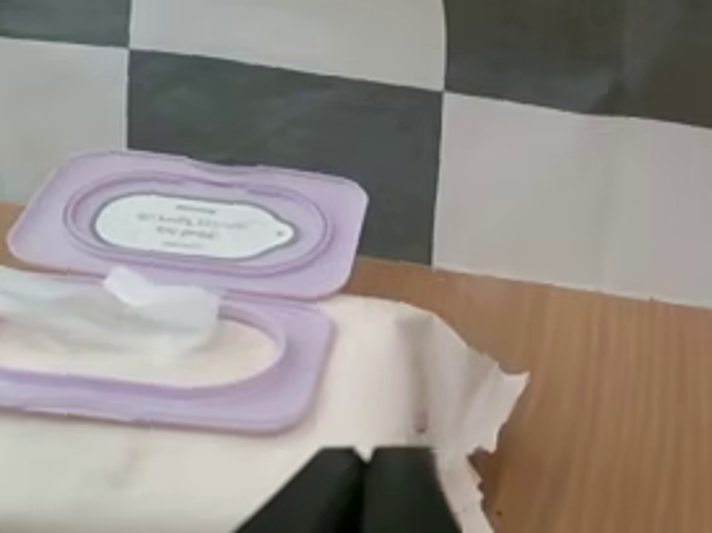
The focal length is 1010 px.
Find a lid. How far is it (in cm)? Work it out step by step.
Pixel: (232, 227)
Edges: (32, 200), (356, 244)
Size in the image = √((356 − 32)² + (244 − 200)²) = 327 px
True size ≈ 11.0 cm
Depth = focal length × true size ÷ size in the image = 1010 × 11.0 ÷ 327 = 34.0 cm
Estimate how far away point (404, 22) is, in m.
0.440
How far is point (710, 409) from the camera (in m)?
0.400
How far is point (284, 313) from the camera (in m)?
0.299
